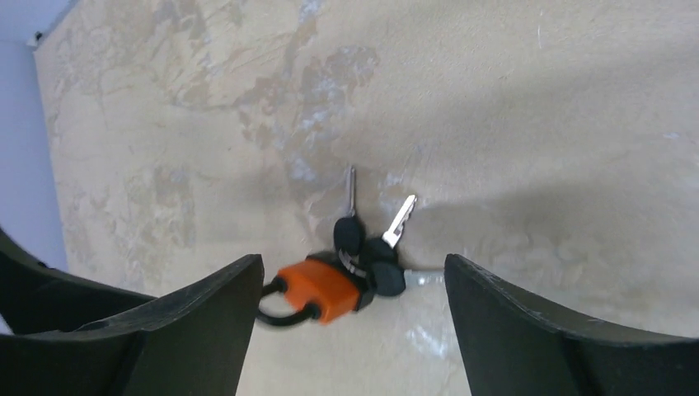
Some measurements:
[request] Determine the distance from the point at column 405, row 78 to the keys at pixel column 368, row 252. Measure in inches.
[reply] 3.8 inches
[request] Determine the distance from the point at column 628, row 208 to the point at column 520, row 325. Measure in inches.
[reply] 3.8 inches
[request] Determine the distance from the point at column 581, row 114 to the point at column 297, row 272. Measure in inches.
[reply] 6.1 inches
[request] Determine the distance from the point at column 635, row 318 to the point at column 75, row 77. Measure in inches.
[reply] 23.9 inches
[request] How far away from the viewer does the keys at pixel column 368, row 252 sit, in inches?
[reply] 8.1 inches
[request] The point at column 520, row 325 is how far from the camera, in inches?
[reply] 3.1 inches
